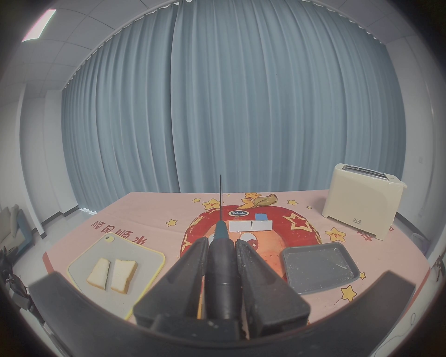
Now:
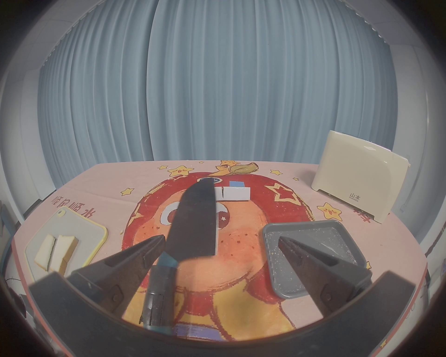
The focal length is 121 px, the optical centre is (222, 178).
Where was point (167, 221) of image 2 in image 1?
hidden
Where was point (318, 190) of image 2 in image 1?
[327, 217]
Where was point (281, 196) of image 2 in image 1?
[296, 225]
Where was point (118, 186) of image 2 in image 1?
[161, 217]
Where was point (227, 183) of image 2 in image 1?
[253, 216]
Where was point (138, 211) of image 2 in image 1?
[187, 240]
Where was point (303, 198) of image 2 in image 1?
[314, 225]
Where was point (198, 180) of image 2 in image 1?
[229, 213]
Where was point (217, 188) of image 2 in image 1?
[246, 221]
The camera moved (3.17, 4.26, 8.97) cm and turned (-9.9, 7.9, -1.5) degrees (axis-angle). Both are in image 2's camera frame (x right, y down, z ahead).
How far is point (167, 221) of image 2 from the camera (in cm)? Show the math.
Match in image 1: hidden, so can't triangulate
Estimated depth ≈ 19.2 cm
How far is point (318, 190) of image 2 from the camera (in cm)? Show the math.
Match in image 1: (327, 217)
Lens distortion: too large to triangulate
Estimated depth ≈ 28.0 cm
